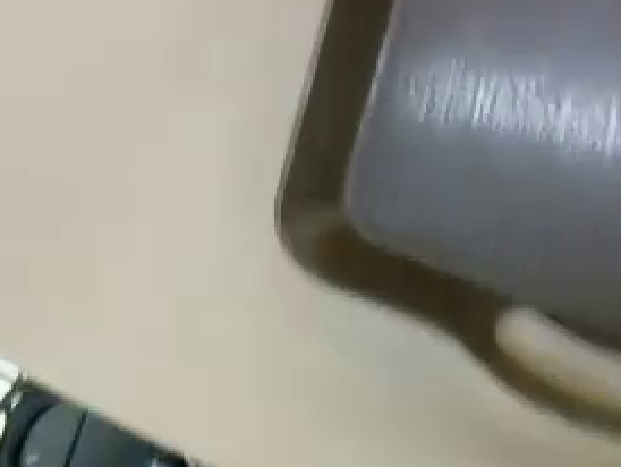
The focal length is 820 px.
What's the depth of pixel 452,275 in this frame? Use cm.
34.0 centimetres
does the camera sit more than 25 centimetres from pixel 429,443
yes
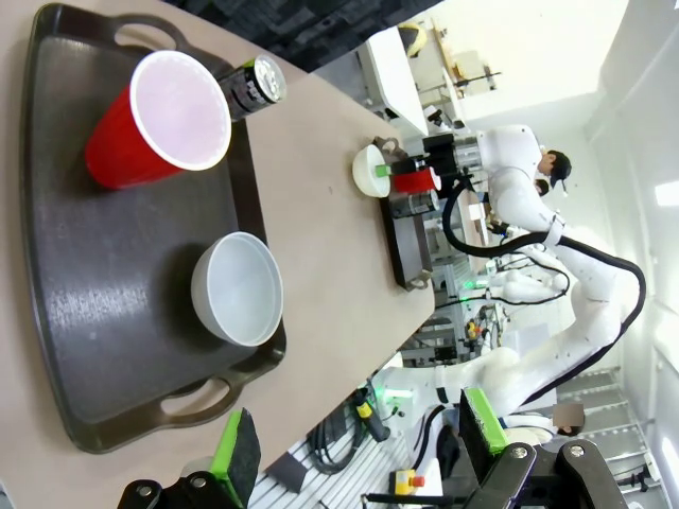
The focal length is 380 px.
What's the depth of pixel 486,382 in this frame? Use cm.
95.6 centimetres
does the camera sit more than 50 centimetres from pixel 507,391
yes
